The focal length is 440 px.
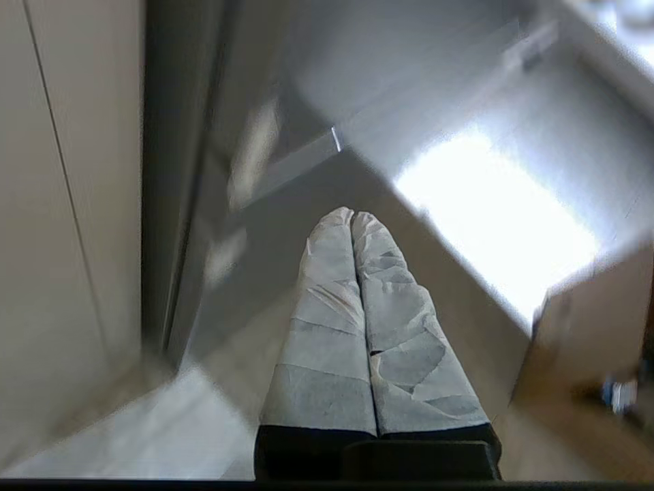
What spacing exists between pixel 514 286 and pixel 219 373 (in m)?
0.995

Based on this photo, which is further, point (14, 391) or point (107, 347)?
point (107, 347)

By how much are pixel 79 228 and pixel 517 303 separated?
1.373 m

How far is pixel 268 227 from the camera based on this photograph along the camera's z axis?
1.816 ft

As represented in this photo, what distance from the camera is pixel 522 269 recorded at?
5.136ft

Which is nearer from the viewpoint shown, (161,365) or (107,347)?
(107,347)

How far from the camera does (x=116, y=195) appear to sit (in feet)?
1.347

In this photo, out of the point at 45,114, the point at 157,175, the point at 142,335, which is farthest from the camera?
the point at 142,335

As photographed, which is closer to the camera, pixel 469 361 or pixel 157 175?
pixel 157 175

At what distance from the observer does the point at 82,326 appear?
57.3 cm

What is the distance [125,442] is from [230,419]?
235mm

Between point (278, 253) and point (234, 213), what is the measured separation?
0.284 m

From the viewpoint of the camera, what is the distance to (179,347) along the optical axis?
83.6 cm

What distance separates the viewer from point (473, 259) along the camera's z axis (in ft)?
5.083

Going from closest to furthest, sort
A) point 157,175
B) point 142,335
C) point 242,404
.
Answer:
point 157,175
point 142,335
point 242,404

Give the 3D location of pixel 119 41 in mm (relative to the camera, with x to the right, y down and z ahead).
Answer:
(-130, -128, 277)

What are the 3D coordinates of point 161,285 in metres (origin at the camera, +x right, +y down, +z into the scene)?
(-0.242, 0.057, 0.643)

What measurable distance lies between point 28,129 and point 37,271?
0.581 feet

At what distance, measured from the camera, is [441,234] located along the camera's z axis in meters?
1.544

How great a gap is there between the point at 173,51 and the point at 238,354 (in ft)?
3.074

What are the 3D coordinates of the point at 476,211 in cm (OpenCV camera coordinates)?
(53.8, -12.3, 164.4)

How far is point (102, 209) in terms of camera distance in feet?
1.349

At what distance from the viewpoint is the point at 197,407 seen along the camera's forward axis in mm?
1059
